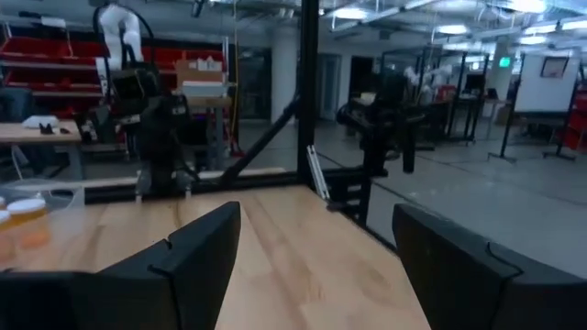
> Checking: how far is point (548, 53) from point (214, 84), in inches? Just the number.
194
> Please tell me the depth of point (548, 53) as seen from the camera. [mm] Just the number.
4356
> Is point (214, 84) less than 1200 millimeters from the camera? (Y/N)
N
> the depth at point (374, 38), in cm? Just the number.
508
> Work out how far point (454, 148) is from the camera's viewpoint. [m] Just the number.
5.31
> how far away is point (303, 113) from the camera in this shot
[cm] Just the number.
77
